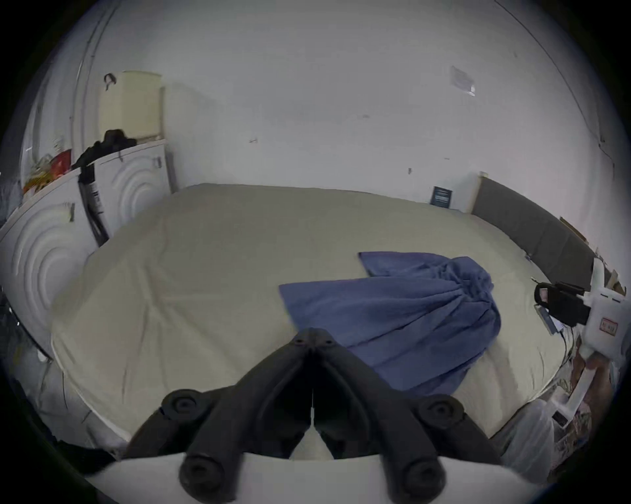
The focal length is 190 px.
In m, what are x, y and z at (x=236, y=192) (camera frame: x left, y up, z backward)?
(0.373, 0.283, -0.792)

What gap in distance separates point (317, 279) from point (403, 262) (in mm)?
227

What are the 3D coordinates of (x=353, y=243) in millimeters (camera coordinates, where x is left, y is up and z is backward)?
(-99, 25, -487)

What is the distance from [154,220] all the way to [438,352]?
916 mm

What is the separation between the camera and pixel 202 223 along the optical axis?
20.32 inches

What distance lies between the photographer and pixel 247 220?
548mm

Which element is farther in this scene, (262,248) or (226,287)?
(262,248)

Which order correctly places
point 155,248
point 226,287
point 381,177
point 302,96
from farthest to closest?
point 381,177 → point 302,96 → point 155,248 → point 226,287

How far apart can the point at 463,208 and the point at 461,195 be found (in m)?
0.111

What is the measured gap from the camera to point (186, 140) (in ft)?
2.949

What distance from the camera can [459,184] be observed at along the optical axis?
1.006 meters

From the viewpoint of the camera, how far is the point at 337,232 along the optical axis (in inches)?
20.72

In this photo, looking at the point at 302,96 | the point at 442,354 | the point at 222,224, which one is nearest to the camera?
the point at 442,354

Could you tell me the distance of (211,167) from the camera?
102.1cm

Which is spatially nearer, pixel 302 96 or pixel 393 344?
pixel 393 344

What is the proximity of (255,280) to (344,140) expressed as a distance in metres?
0.951

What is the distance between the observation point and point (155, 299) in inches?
10.66

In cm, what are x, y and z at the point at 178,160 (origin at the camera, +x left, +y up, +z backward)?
(96.5, 64.9, -97.5)

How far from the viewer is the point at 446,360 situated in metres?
0.228

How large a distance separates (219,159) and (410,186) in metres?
1.242

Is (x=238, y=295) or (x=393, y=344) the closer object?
(x=393, y=344)

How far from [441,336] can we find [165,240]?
0.710 metres

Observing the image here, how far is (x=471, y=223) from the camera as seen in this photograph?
77.5 cm
